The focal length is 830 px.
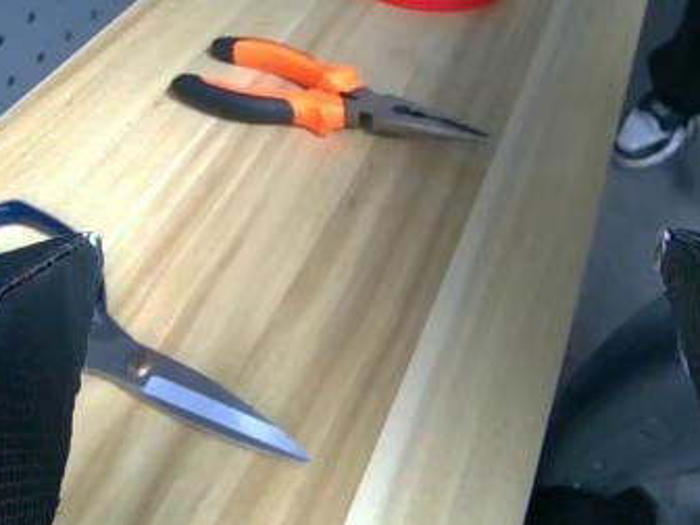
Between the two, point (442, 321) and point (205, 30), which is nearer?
point (442, 321)

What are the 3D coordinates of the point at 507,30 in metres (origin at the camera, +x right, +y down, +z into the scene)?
(0.093, -0.139, 0.484)

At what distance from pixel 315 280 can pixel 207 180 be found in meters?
0.077

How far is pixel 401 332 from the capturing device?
1.074ft

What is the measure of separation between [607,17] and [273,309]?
0.307 metres

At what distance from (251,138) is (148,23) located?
4.89 inches

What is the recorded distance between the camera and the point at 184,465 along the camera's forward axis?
283mm

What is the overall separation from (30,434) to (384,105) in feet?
1.133

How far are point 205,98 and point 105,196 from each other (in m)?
0.075

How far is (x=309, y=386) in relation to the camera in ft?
1.011

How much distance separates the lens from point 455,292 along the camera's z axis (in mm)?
343

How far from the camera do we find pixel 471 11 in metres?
0.496

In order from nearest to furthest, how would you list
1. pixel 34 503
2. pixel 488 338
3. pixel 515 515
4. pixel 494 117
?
1. pixel 34 503
2. pixel 515 515
3. pixel 488 338
4. pixel 494 117

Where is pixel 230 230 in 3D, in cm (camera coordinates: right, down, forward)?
(-5.3, -1.4, 35.8)

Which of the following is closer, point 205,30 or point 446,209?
point 446,209

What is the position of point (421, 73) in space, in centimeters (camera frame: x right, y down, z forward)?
(3.9, -10.4, 44.7)

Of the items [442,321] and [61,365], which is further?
[442,321]

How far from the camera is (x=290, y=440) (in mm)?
288

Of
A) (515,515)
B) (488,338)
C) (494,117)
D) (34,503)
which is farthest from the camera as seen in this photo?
(494,117)

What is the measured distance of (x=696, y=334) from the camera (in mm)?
99

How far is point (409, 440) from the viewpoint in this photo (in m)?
0.297

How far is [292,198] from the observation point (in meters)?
0.373
